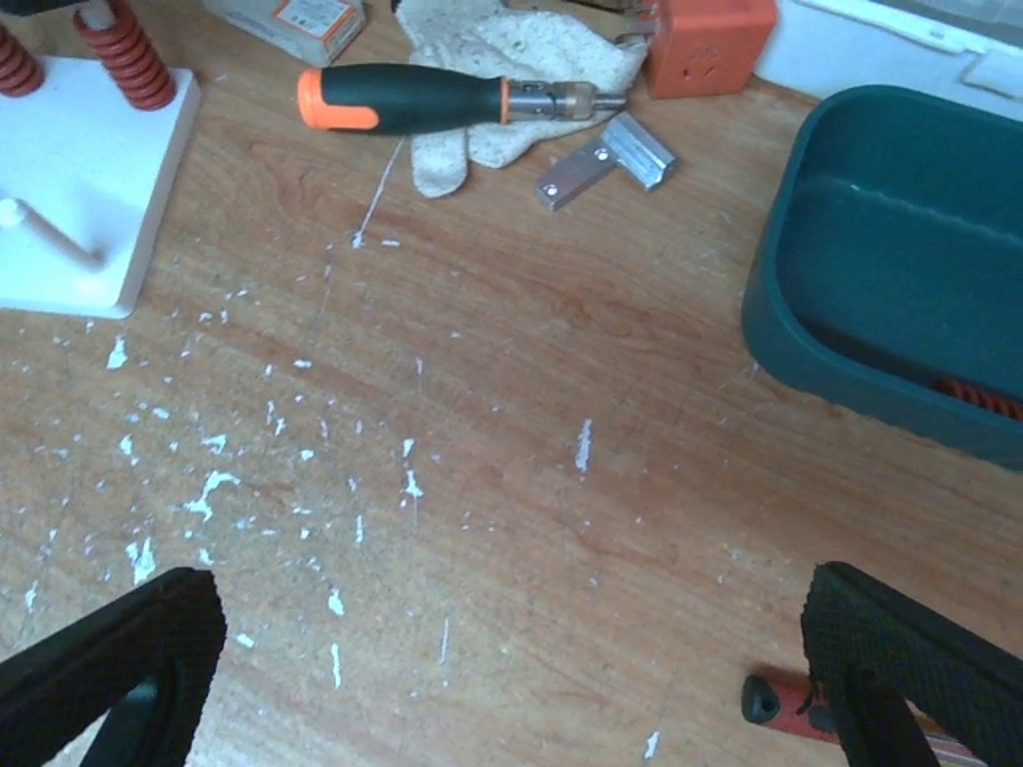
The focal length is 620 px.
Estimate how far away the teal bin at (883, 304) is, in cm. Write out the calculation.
Actual span ≈ 16.4 cm
Edges: (872, 415), (967, 107)
Apparent span = sqrt((967 - 872)^2 + (415 - 107)^2) = 322 px
Depth = focal length * actual span / apparent span = 620 * 16.4 / 322 = 31.6 cm
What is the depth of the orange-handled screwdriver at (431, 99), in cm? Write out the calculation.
Actual span ≈ 18.7 cm
Edges: (298, 99), (625, 99)
Apparent span = 625 - 298 = 327 px
Depth = focal length * actual span / apparent span = 620 * 18.7 / 327 = 35.5 cm
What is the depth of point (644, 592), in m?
0.299
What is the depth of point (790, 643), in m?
0.293
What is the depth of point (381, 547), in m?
0.303
